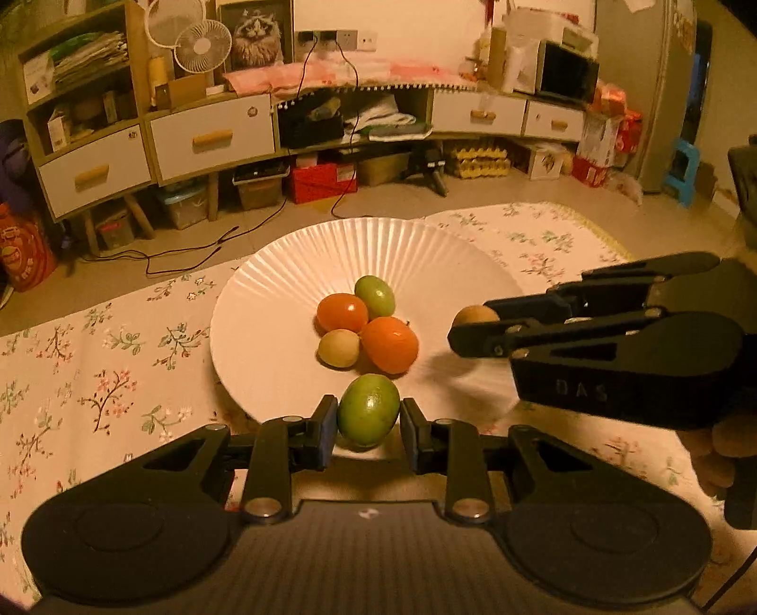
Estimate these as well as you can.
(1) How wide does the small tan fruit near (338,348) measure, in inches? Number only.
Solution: 1
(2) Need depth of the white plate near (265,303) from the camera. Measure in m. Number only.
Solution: 0.24
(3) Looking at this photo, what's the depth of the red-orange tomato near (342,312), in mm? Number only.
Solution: 233
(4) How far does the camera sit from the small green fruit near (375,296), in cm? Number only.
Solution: 25
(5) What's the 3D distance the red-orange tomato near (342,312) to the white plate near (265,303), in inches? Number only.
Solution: 2
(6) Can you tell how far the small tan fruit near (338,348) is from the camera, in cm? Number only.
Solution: 22
